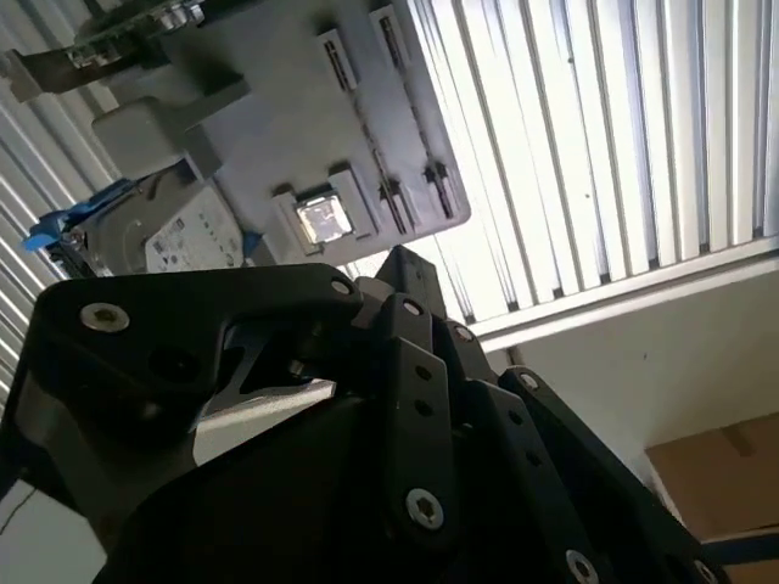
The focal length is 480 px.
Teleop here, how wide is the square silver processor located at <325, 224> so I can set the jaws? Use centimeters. 3.5
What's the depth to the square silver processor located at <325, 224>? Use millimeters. 359
